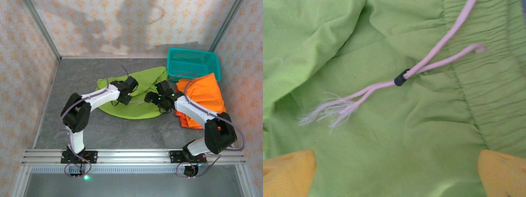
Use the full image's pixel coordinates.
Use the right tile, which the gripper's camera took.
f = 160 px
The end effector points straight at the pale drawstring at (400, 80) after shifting 0.4 centimetres right and 1.8 centimetres up.
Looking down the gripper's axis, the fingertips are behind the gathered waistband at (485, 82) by 6.8 centimetres.
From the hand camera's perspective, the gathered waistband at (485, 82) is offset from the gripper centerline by 2.1 centimetres up.
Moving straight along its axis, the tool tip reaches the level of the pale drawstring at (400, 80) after 8.2 centimetres.
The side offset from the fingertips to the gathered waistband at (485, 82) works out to 8.1 centimetres right.
